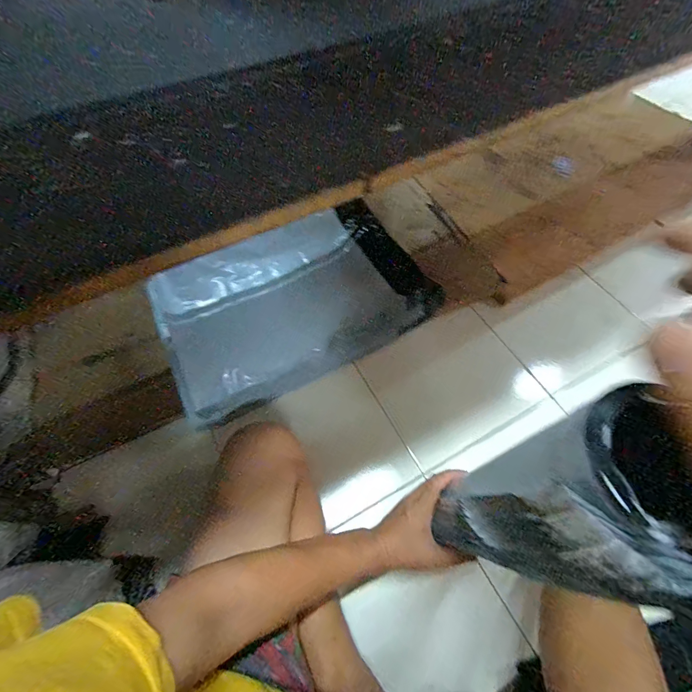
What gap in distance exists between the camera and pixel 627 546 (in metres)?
0.17

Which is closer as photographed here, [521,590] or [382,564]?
[382,564]

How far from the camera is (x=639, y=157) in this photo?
1.15 m

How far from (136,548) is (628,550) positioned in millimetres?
660

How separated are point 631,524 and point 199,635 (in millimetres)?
324

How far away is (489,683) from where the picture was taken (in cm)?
49.2

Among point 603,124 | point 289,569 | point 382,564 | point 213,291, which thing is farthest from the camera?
point 603,124

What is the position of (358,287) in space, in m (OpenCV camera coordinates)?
(0.027, -0.129, 0.776)

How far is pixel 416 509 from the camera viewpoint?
466 mm

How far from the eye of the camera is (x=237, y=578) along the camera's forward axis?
13.50 inches

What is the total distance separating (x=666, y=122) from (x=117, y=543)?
1759 mm

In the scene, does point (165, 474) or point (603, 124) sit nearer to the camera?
point (165, 474)

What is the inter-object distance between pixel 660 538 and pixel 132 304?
767 mm

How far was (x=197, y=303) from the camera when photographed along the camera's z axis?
2.217ft

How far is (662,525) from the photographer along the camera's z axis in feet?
0.55

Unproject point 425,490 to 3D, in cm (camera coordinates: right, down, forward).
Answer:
(10.2, 18.6, 46.7)

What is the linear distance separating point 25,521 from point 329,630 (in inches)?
17.81

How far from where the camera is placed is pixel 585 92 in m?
1.04

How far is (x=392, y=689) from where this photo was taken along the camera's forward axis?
50.7 centimetres

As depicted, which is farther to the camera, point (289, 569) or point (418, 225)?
point (418, 225)

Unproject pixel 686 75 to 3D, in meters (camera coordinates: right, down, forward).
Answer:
(1.105, -0.884, 1.165)

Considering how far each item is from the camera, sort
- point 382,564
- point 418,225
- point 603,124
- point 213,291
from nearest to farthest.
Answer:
point 382,564
point 213,291
point 418,225
point 603,124

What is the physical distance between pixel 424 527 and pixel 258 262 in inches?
23.52
